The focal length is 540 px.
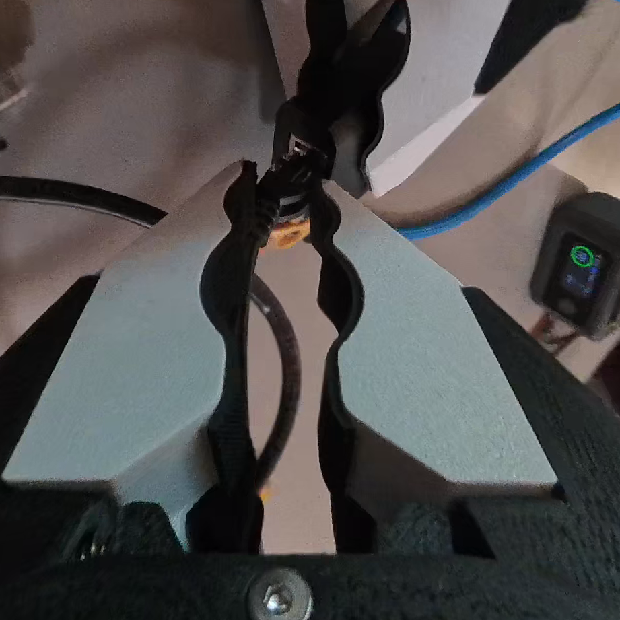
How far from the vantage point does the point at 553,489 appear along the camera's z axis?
2.72 inches

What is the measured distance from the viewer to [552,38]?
238mm

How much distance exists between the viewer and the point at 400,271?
99 mm

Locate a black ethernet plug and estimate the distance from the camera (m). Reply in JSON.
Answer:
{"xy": [286, 187], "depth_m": 0.139}

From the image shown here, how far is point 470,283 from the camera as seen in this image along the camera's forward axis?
323 mm

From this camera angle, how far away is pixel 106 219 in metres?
0.168

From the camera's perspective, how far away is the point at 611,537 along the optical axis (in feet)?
0.213

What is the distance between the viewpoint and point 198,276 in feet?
0.314
